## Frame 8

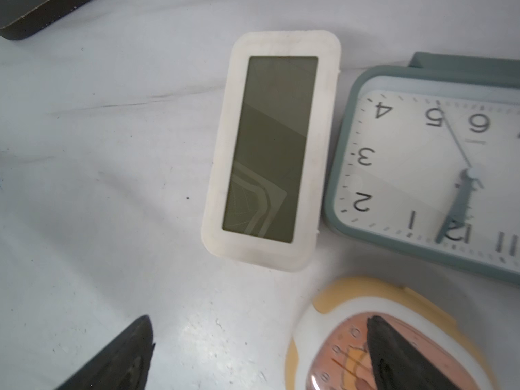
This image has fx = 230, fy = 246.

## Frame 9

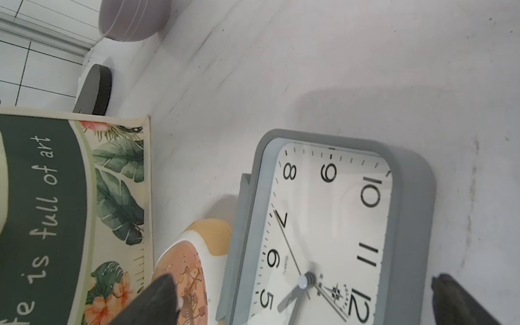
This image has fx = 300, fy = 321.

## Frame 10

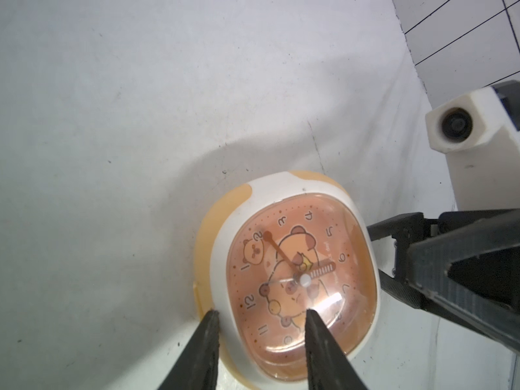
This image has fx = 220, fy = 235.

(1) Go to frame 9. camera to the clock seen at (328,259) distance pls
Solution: About 158mm.
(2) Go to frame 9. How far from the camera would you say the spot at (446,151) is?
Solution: About 141mm.
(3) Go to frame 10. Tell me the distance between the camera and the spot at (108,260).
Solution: About 99mm.
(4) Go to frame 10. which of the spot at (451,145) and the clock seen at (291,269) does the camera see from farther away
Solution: The spot at (451,145).
